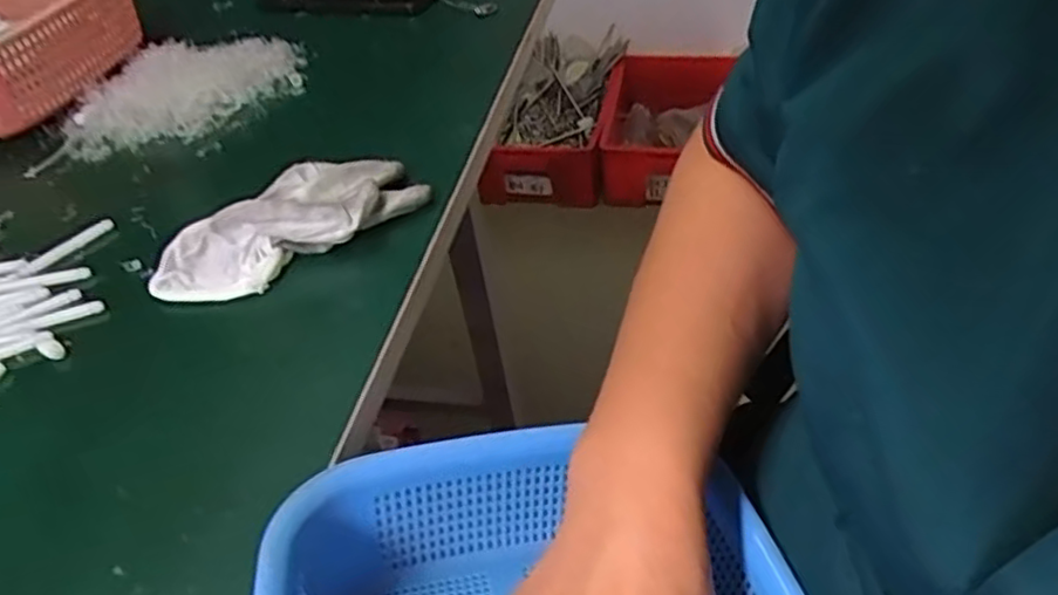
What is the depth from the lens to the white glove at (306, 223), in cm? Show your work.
Opposite edges: (151, 297), (401, 162)
Actual size parallel to the image plane: about 16.2 cm
Size in pixels = sqrt((401 - 151)^2 + (297 - 162)^2) = 284 px
Focal length: about 770 px
Distance = focal length * actual size / size in pixels = 770 * 16.2 / 284 = 43.9 cm
